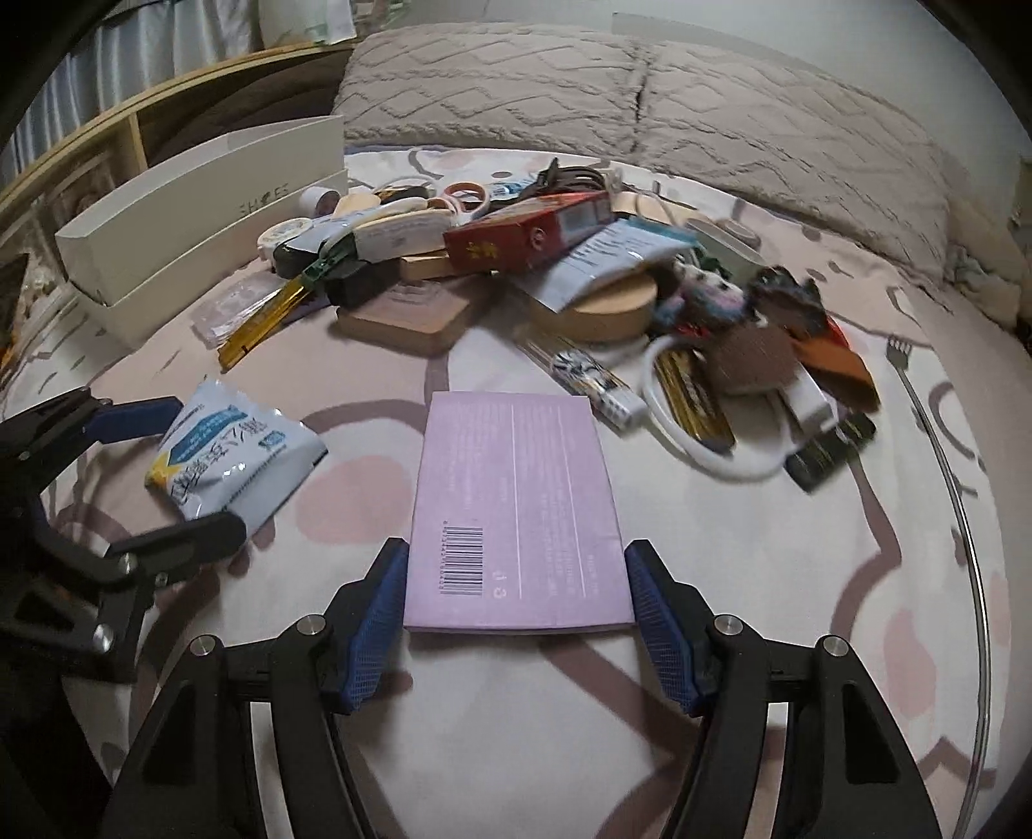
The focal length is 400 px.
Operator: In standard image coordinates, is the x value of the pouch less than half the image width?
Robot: Yes
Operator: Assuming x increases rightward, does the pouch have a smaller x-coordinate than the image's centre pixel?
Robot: Yes
